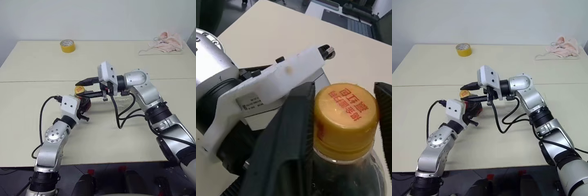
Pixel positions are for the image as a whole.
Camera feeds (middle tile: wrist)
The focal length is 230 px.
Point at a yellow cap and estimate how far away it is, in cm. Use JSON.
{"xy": [346, 115], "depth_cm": 8.6}
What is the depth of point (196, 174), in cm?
22.4
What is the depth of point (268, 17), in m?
0.544
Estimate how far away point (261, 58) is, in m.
0.410
